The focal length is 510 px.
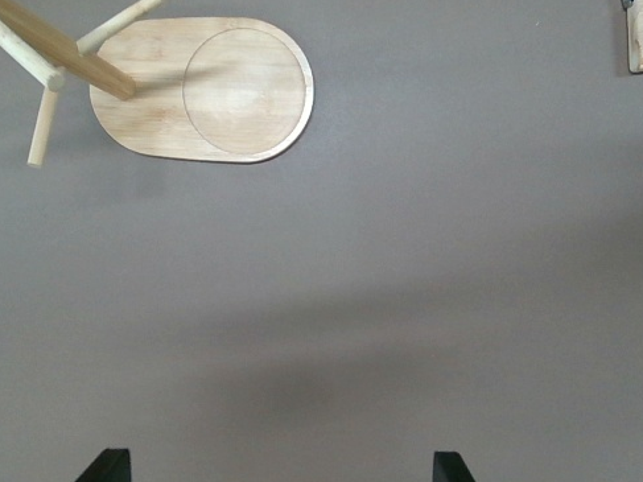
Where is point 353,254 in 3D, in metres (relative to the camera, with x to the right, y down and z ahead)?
(0.032, 0.014, 0.527)

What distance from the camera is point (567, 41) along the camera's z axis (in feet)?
1.673

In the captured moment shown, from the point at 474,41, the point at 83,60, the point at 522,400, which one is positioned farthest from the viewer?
the point at 522,400

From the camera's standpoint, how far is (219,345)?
53.4 centimetres

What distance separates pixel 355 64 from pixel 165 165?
21.4 cm

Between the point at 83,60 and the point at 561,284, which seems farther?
the point at 561,284

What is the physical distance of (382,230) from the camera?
52.5cm

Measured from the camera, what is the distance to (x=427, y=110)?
0.515 m

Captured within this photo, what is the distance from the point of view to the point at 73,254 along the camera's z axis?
20.65 inches

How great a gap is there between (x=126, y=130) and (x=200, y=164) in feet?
0.258

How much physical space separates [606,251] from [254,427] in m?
0.414

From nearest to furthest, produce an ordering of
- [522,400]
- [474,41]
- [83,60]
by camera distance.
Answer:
[83,60] < [474,41] < [522,400]

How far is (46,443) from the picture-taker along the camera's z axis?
0.542 m

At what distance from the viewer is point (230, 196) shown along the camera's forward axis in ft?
1.708

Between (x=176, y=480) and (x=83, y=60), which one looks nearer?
(x=83, y=60)

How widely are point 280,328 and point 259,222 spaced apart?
0.368 feet

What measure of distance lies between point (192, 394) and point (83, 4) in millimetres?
406

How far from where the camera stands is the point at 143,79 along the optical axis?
502 millimetres

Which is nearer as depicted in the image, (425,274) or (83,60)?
(83,60)

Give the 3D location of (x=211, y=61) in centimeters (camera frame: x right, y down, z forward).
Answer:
(-10.6, -17.3, 50.1)

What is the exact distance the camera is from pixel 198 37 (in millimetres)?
499

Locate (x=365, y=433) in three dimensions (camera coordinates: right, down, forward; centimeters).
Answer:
(4.7, 20.9, 54.4)

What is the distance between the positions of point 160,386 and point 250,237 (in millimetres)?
188
